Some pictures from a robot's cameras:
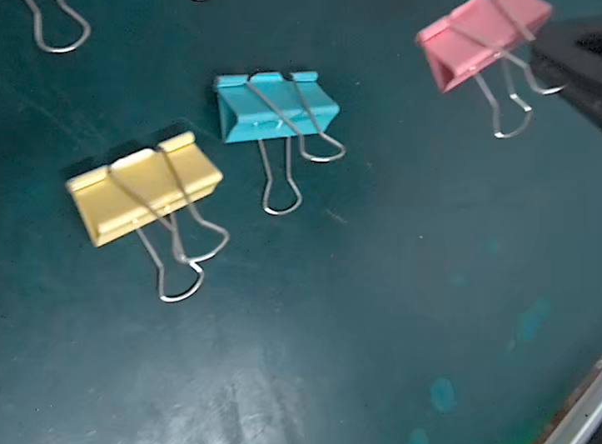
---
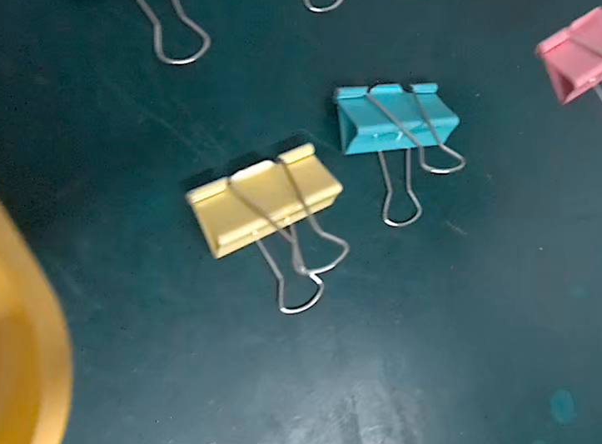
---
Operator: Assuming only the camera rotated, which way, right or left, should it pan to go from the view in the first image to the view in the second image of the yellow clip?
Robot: Left.
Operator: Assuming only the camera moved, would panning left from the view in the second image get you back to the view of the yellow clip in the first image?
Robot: No.
